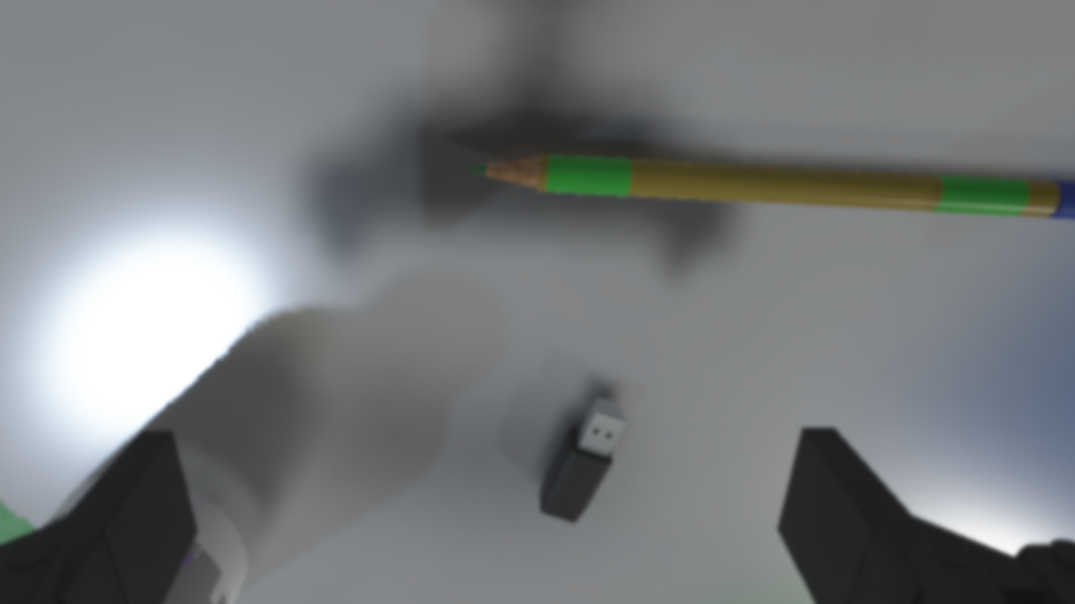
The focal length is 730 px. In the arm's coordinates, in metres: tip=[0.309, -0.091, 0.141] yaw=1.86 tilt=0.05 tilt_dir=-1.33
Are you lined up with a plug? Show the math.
Plug: pixel (582, 463)
Going straight down, the gripper lands at: (498, 326)
Offset right in the picture ≈ 0.022 m
Offset up in the picture ≈ -0.033 m
Picture right, in the arm's axes = (cos(yaw), sin(yaw)) = (cos(1.86), sin(1.86)) = (-0.285, 0.958)
Picture up, in the arm's axes = (-sin(yaw), cos(yaw)) = (-0.958, -0.285)
Move = offset right × picture right + offset up × picture up = 0.022 × (-0.285, 0.958) + (-0.033) × (-0.958, -0.285) = (0.025, 0.030) m
Target = tip + move = (0.309, -0.091) + (0.025, 0.030) = (0.334, -0.061) m
Length of the move = √(0.025² + 0.030²) = 0.039 m
Lined up (within 0.02 m)? 0.039 ≥ 0.02, so no
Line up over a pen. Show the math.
Pen: pixel (804, 186)
Going straight down, the gripper lands at: (498, 326)
Offset right in the picture ≈ 0.063 m
Offset up in the picture ≈ 0.037 m
Picture right, in the arm's axes = (cos(yaw), sin(yaw)) = (cos(1.86), sin(1.86)) = (-0.285, 0.958)
Picture up, in the arm's axes = (-sin(yaw), cos(yaw)) = (-0.958, -0.285)
Move = offset right × picture right + offset up × picture up = 0.063 × (-0.285, 0.958) + 0.037 × (-0.958, -0.285) = (-0.053, 0.050) m
Target = tip + move = (0.309, -0.091) + (-0.053, 0.050) = (0.256, -0.041) m
Length of the move = √((-0.053)² + 0.050²) = 0.073 m
Lined up already (within 0.02 m)? 0.073 ≥ 0.02, so no
